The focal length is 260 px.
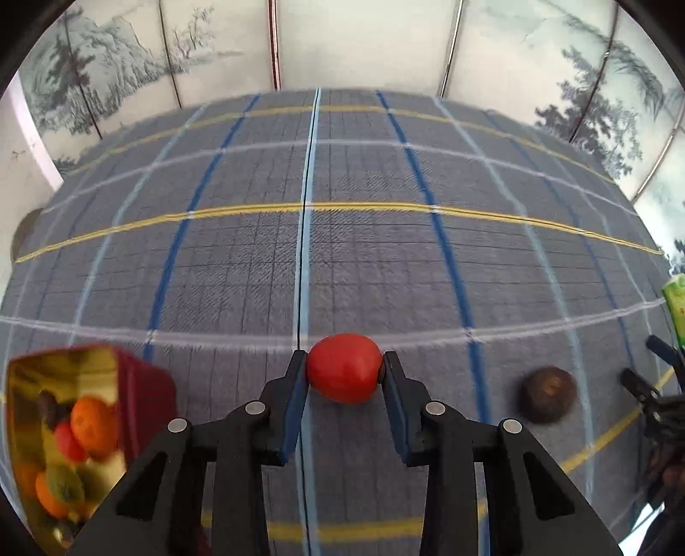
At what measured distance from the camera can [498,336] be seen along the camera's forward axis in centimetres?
15.1

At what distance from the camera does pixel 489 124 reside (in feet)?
1.11

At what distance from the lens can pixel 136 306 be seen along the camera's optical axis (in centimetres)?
15.1

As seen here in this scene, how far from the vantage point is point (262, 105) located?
0.32 m

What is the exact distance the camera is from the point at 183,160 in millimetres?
243

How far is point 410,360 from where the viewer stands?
0.469ft

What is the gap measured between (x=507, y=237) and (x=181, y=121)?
0.49 metres

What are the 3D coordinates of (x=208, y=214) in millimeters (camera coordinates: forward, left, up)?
(195, 113, 63)

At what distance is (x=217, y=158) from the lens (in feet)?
0.79

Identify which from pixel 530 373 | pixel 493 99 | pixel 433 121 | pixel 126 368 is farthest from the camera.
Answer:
pixel 493 99

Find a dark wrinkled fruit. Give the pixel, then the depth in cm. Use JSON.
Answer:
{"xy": [548, 394], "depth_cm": 10.8}

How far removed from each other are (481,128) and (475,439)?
1.442 feet

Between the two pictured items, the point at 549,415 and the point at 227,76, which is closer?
the point at 549,415

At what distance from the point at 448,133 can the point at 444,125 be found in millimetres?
29

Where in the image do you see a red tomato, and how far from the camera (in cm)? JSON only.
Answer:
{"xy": [343, 368], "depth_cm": 9.6}

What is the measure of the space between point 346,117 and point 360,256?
0.23 meters

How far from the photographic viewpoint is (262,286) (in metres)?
0.16

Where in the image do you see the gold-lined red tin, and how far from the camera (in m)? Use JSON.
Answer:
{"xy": [141, 384], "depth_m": 0.094}

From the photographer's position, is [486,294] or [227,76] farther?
[227,76]

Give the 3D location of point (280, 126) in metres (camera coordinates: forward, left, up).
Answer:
(0.276, 0.078, 0.203)
